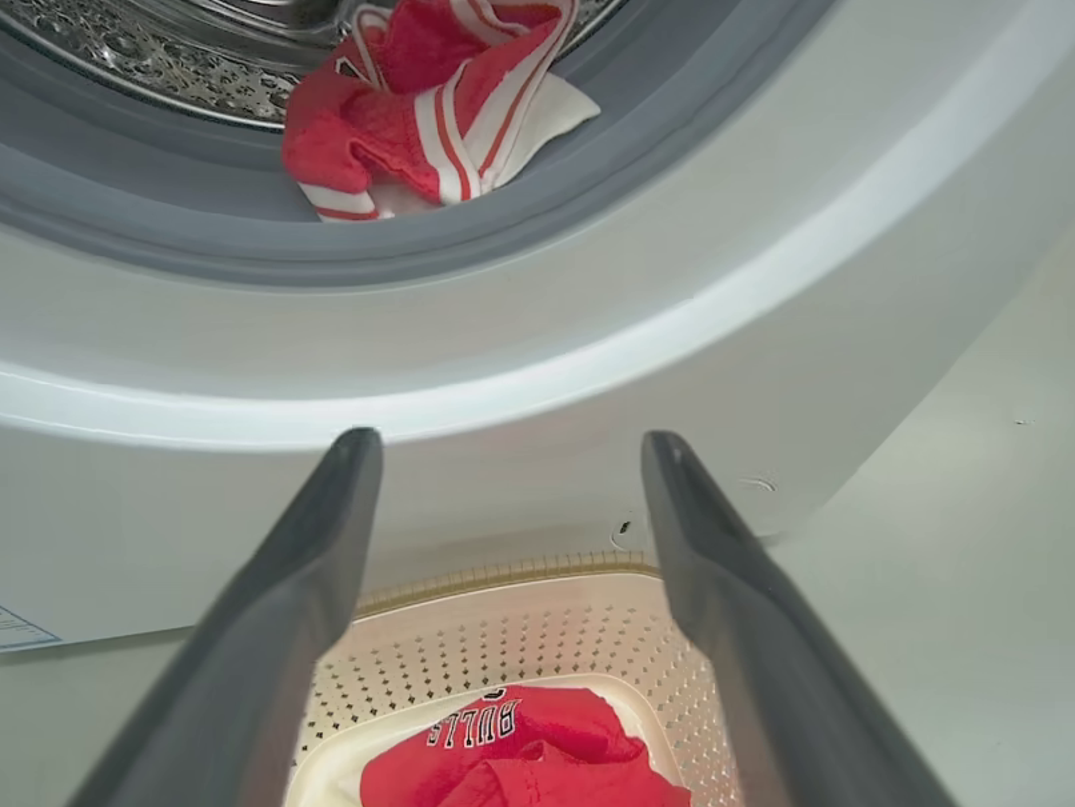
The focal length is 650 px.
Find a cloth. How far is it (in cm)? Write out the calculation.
Pixel: (431, 107)
Endpoints: (284, 133), (549, 73)
Apparent span = sqrt((549 - 284)**2 + (133 - 73)**2) = 272 px
Real span ~ 10.0 cm
Distance from the camera = focal length * real span / apparent span = 650 * 10.0 / 272 = 23.9 cm
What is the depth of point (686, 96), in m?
0.199
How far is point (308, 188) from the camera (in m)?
0.218
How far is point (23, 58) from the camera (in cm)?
21.1
